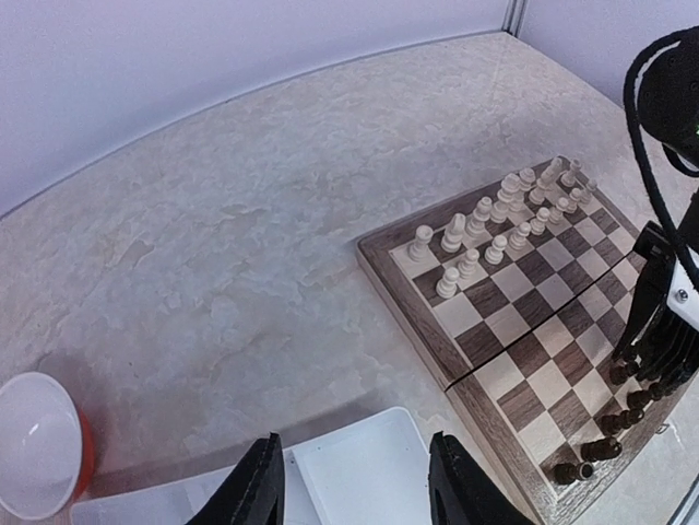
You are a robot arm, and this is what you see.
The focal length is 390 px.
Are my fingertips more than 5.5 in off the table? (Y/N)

Y

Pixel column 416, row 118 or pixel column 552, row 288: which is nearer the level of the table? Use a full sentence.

Of pixel column 416, row 118 and pixel column 552, row 288, pixel column 416, row 118 is lower.

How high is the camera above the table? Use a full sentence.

The lens's height over the table is 11.5 in.

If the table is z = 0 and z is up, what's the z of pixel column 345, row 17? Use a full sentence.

Relative to the table, the height of pixel column 345, row 17 is 2.5 in.

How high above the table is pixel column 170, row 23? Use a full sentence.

Measured up from the table, pixel column 170, row 23 is at 5.2 in.

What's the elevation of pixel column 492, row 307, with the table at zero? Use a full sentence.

Relative to the table, the height of pixel column 492, row 307 is 1.0 in.

